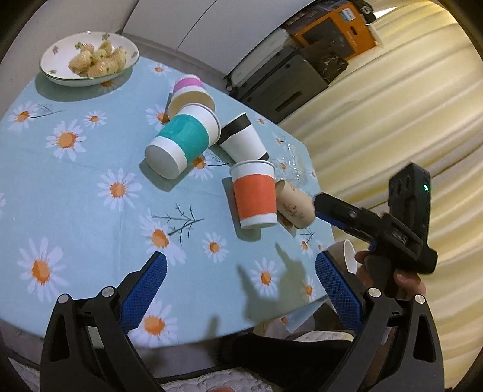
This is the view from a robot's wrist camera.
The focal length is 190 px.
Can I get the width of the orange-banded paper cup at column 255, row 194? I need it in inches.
Best guess: 2.4 in.

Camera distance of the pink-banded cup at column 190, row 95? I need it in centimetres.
The camera is 23.4 cm from the pink-banded cup at column 190, row 95.

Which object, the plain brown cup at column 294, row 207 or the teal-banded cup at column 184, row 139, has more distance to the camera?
the plain brown cup

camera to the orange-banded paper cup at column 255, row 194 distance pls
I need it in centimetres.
About 26.2 cm.

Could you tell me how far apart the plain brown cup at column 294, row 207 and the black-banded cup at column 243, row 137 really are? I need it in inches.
Straight line: 6.1 in.

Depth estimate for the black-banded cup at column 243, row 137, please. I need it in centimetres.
Depth: 29.2 cm.

